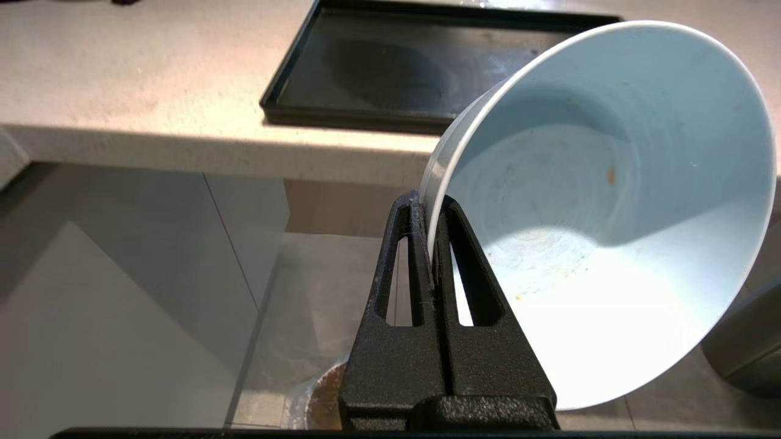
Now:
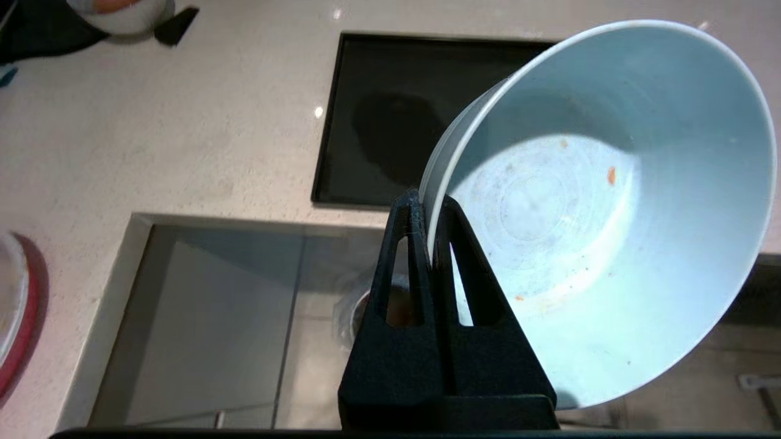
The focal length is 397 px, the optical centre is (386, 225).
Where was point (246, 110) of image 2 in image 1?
[197, 49]
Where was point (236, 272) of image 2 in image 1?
[155, 313]
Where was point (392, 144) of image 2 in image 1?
[371, 76]
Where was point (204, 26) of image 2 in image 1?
out of view
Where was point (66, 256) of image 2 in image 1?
out of view
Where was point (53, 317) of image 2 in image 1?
out of view
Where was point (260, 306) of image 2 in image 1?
[183, 382]
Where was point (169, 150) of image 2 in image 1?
[83, 72]
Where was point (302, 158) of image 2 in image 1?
[257, 85]
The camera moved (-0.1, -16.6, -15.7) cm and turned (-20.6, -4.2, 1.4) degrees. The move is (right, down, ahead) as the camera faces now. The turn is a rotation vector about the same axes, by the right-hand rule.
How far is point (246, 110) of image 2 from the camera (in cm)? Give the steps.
In image 1: (197, 49)
Lens distortion: small
With the camera's turn undone = (197, 49) rotated by (20.6, 4.2, -1.4) degrees = (179, -147)
Shift in y = -147 - 110 = -257 px
Pixels from centre = -147 - 225 = -372 px
Depth = (focal length * move down - pixels from centre * move ahead) / shift = (397 * (-16.6) - (-372) * (-15.7)) / (-257) = (-6590.2 - 5840.4) / (-257) = -12430.6 / (-257) = 48.4 cm
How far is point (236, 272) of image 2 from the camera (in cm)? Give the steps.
In image 1: (155, 313)
Lens distortion: small
With the camera's turn undone = (155, 313) rotated by (20.6, 4.2, -1.4) degrees = (196, 173)
Shift in y = 173 - 272 = -99 px
Pixels from centre = 173 - 225 = -52 px
Depth = (focal length * move down - pixels from centre * move ahead) / shift = (397 * (-16.6) - (-52) * (-15.7)) / (-99) = (-6590.2 - 816.4) / (-99) = -7406.6 / (-99) = 74.8 cm
